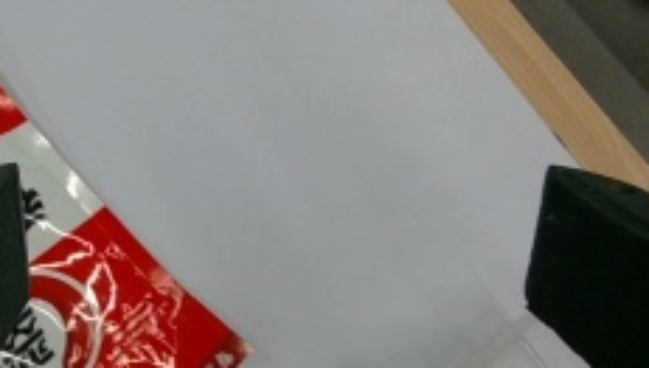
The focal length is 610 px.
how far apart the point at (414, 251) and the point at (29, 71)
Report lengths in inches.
9.3
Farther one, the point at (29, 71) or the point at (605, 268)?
point at (29, 71)
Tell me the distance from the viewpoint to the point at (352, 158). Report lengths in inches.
14.5
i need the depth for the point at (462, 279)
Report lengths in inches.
14.5
